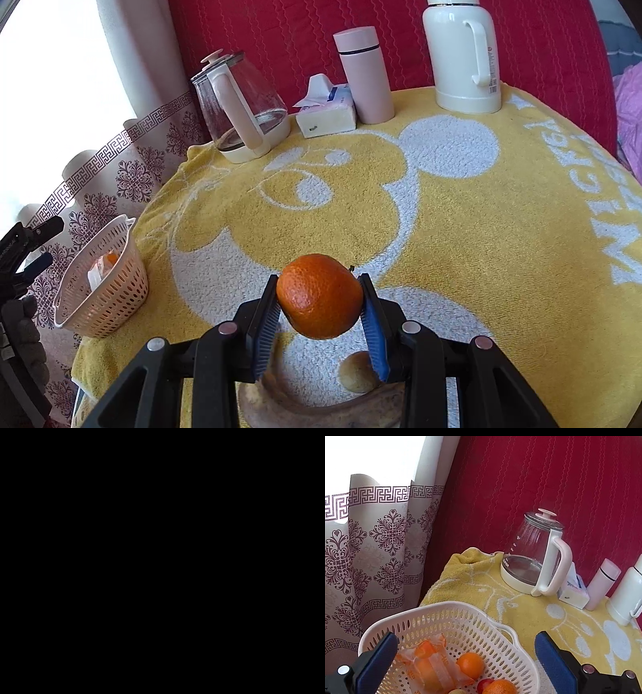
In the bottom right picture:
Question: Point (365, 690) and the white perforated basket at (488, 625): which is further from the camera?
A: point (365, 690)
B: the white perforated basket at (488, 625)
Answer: B: the white perforated basket at (488, 625)

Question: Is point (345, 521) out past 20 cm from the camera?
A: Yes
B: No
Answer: A: Yes

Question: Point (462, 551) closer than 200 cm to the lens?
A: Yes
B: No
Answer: A: Yes

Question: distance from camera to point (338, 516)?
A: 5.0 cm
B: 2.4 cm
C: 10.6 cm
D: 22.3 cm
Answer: D: 22.3 cm

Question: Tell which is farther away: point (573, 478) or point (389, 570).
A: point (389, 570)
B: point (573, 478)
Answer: B: point (573, 478)

